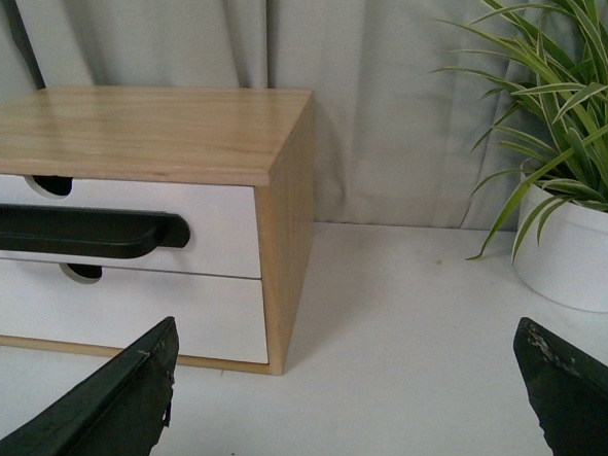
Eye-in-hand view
the handle at (77, 233) depth estimate = 29.5 centimetres.
the spot at pixel (364, 149) range from camera = 56.0 centimetres.
the spot at pixel (215, 282) depth (from camera) = 33.0 centimetres.
nearest to cam (the spot at pixel (44, 38)|the spot at pixel (593, 141)) = The spot at pixel (593, 141).
the spot at pixel (582, 113) distance from viewpoint = 40.4 centimetres.
distance between the handle at (77, 233) and the spot at pixel (347, 207) = 39.4 centimetres.
closer: the spot at pixel (521, 126) or the spot at pixel (347, 207) = The spot at pixel (521, 126).
the spot at pixel (521, 126) → the spot at pixel (364, 149) length = 19.3 centimetres.
